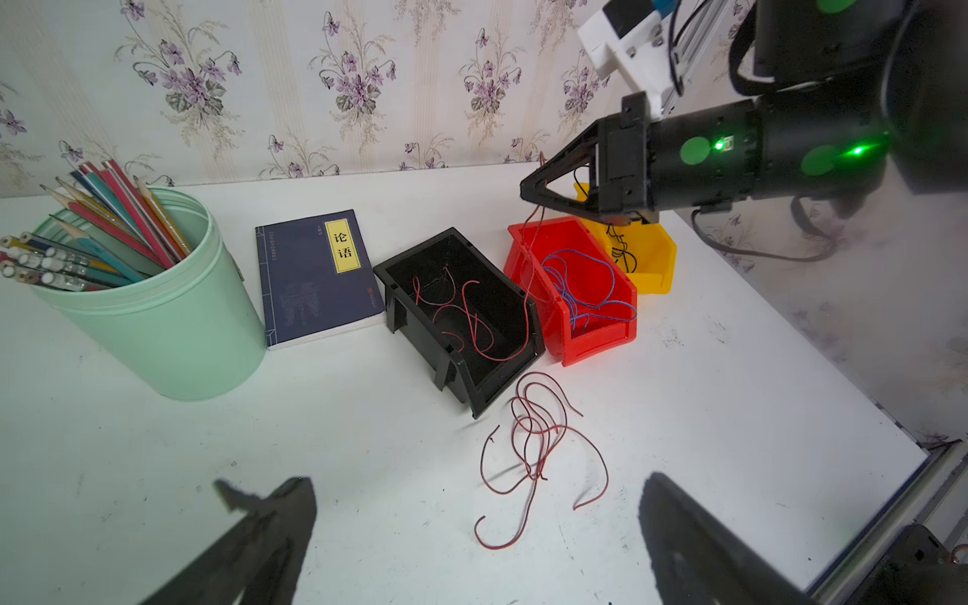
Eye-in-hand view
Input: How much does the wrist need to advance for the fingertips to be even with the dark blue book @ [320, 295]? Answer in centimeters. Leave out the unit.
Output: 30.8
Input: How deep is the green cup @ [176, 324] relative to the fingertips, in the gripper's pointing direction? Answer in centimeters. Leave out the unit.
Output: 15.7
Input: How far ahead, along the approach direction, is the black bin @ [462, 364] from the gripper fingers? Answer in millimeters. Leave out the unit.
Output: 199
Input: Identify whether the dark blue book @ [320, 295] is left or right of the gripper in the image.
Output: left
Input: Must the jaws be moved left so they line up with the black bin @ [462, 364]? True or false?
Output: True.
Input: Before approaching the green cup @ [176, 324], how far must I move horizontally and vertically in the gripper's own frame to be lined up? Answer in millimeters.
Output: left by 226, down by 44
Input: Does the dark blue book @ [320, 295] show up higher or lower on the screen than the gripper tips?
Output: Higher.
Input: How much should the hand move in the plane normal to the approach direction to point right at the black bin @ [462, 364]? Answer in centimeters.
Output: left by 1.5, down by 11.0
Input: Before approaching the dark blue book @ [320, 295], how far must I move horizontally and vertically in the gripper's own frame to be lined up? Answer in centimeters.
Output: left by 19.1, down by 9.5
